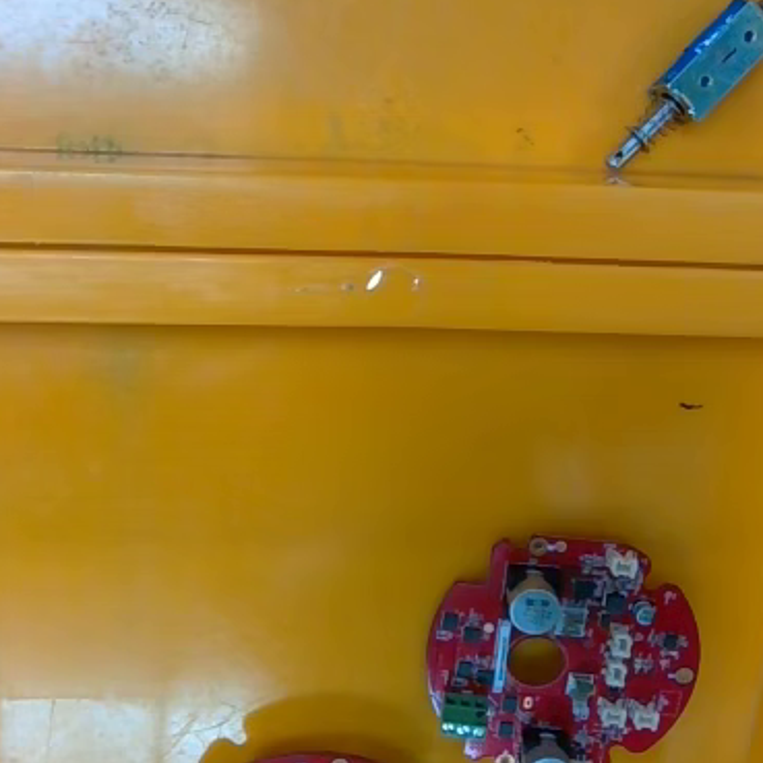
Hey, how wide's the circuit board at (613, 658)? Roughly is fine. Approximately 0.09 m
